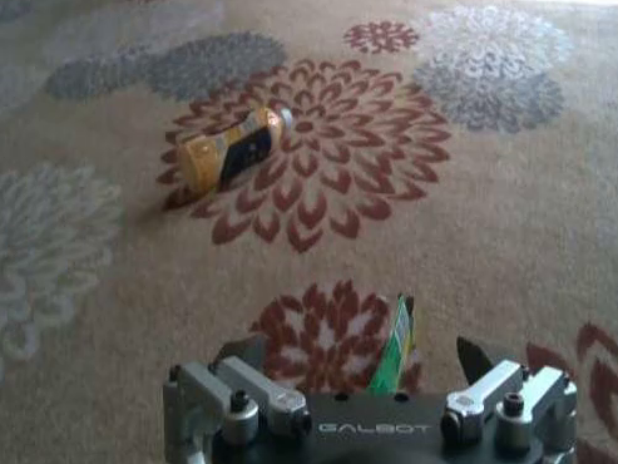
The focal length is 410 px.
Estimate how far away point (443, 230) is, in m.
0.599
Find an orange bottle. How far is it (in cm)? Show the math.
Position in the image: (212, 159)
Edge pixels: (182, 174), (293, 118)
Apparent span = sqrt((293 - 182)^2 + (174 - 118)^2) = 124 px
Actual span: about 21.5 cm
Distance = focal length * actual span / apparent span = 410 * 21.5 / 124 = 71.1 cm
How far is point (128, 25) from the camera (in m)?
1.312
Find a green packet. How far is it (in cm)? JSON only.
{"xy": [395, 351], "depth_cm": 39.2}
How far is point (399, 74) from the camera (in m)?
0.966
